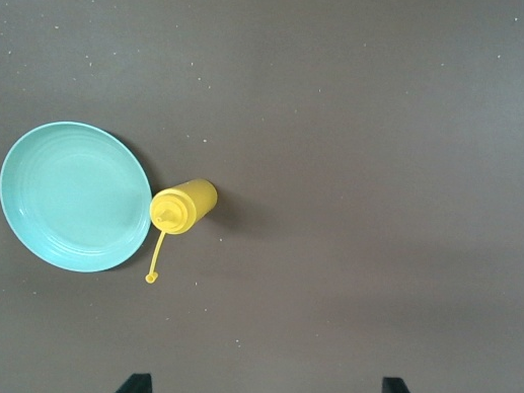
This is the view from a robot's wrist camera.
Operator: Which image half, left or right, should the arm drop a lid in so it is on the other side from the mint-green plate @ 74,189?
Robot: Right
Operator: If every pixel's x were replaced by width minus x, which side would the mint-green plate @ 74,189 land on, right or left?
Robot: Right
